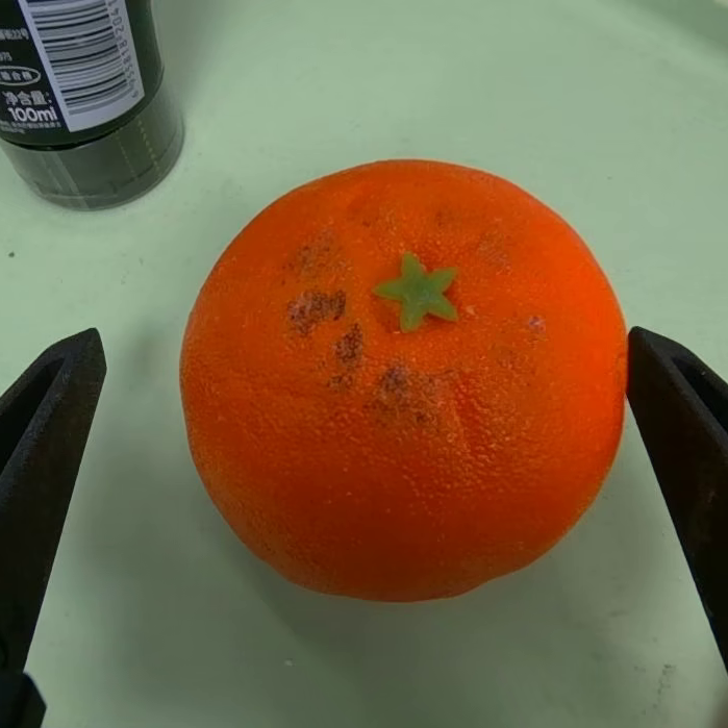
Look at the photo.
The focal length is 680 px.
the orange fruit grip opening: 6.5 cm
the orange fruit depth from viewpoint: 8.5 cm
